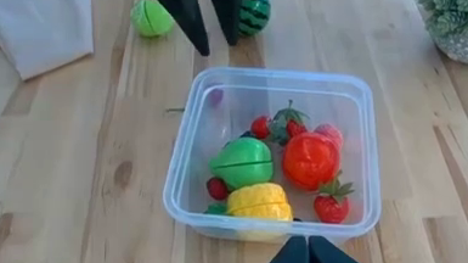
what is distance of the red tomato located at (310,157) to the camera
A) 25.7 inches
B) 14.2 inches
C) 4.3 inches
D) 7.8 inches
B) 14.2 inches
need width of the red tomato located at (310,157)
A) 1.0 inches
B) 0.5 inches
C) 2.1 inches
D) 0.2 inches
C) 2.1 inches
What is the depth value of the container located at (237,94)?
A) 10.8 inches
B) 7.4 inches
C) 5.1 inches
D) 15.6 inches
D) 15.6 inches
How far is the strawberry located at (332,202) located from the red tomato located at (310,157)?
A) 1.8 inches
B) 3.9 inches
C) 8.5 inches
A) 1.8 inches
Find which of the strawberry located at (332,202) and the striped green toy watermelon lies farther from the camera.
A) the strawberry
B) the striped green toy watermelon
B) the striped green toy watermelon
